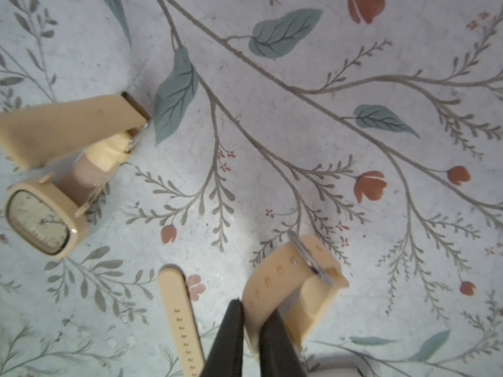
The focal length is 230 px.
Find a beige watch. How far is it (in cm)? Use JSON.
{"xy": [170, 278], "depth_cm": 12.5}
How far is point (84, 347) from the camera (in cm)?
13.9
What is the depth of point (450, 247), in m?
0.122
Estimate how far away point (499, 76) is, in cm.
10.1
